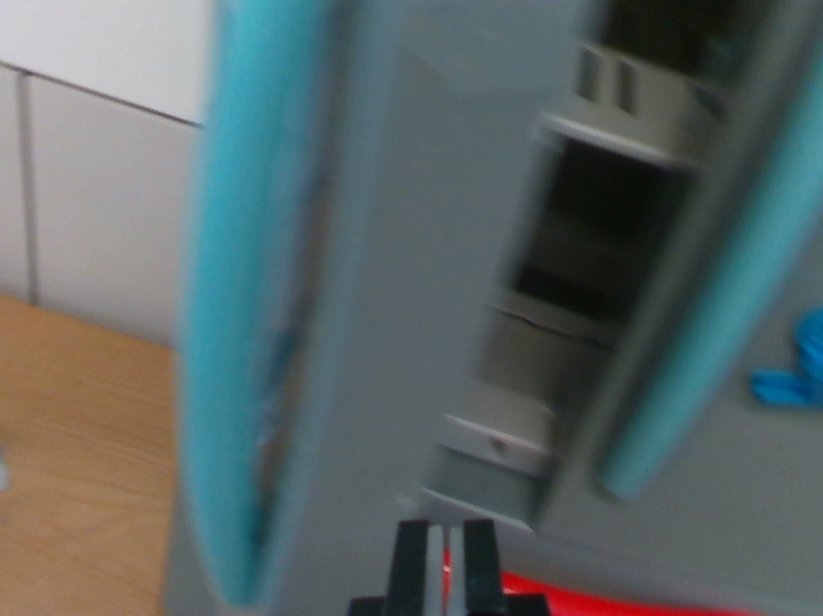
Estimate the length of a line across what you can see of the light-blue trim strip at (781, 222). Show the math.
True span ≈ 2.2 cm
Opposite edges: (745, 204), (809, 236)
Span in the image = √((809 − 745)² + (236 − 204)²) = 72 px
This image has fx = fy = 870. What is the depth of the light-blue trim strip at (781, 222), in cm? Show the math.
Depth = focal length × true span / span in the image = 870 × 2.2 / 72 = 26.6 cm
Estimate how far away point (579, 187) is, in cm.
53.2
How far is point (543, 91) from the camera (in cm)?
18.2
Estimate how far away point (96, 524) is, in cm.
55.6
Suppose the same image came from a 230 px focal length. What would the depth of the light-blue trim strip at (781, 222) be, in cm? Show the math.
Depth = focal length × true span / span in the image = 230 × 2.2 / 72 = 7.0 cm
